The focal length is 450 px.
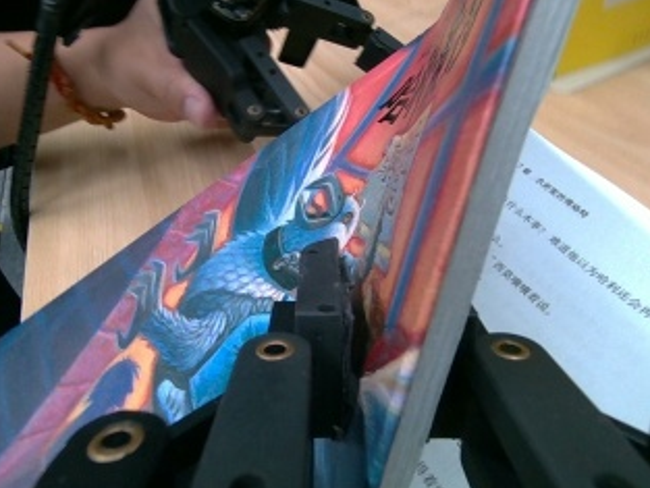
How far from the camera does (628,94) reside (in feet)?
0.901

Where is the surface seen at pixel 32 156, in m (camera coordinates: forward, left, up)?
(0.291, 0.189, 0.056)

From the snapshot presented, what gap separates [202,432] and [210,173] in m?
0.261

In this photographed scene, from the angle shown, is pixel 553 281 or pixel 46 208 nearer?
pixel 553 281

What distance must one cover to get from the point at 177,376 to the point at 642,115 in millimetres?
285

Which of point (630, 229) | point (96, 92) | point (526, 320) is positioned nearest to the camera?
point (526, 320)

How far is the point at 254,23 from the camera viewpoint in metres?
0.220

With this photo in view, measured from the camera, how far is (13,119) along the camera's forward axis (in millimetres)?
300

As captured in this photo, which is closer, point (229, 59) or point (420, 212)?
point (420, 212)

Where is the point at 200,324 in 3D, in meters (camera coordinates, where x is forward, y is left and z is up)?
(0.150, 0.041, -0.027)

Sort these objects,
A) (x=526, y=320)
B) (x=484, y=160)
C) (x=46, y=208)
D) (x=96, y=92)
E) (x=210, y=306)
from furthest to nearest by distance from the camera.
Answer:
(x=46, y=208) → (x=96, y=92) → (x=526, y=320) → (x=210, y=306) → (x=484, y=160)

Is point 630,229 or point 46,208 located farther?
point 46,208

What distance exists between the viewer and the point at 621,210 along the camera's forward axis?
8.59 inches

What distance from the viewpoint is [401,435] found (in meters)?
0.064

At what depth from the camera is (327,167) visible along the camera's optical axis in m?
0.150

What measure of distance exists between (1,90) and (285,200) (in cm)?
24.6

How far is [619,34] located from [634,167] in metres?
0.103

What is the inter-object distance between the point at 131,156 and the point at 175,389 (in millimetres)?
250

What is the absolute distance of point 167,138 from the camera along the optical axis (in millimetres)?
349

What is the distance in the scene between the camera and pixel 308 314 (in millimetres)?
77

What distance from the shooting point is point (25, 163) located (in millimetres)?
293

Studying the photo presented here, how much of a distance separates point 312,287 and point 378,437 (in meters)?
0.030

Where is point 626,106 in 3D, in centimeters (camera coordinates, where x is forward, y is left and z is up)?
(26.8, -18.1, 8.3)
